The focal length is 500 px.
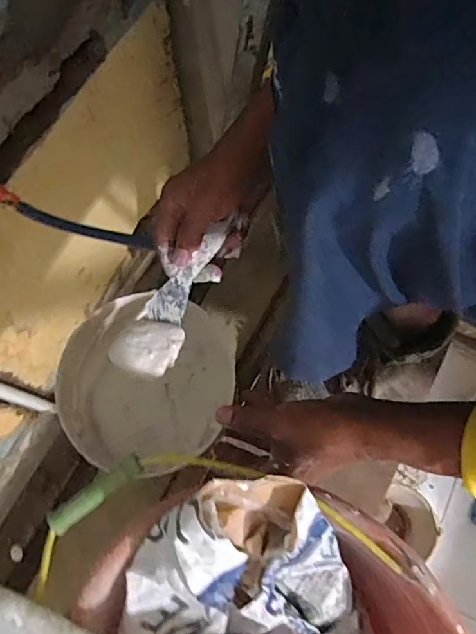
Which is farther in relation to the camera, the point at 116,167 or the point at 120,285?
the point at 120,285

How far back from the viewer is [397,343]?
0.476 metres

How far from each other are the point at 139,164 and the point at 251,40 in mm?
618

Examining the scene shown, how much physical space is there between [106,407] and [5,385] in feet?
2.465

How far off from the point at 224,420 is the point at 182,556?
0.481ft

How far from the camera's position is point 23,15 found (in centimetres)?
69.2

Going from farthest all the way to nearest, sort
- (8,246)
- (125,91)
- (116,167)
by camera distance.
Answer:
(116,167) → (125,91) → (8,246)

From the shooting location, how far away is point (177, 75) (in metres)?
1.171

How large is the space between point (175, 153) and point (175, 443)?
102.6 centimetres

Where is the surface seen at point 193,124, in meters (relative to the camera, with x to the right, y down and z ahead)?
(-0.116, -0.509, 1.315)

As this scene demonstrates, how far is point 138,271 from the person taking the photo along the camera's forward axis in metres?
1.540

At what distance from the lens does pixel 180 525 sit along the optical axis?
0.300 metres

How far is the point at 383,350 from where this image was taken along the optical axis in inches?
18.93

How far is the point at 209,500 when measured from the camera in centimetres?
30.3

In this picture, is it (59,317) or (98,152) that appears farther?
(59,317)

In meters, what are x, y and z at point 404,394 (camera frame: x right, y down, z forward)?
(0.193, 0.090, 0.578)

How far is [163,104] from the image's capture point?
1184 millimetres

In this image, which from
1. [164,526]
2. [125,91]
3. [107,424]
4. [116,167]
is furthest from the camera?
[116,167]

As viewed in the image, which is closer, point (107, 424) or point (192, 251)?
point (192, 251)

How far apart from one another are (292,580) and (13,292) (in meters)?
0.836

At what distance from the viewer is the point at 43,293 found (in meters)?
1.084

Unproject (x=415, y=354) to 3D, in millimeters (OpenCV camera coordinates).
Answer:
(173, 37, 486)

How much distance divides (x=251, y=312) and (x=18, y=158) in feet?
1.752
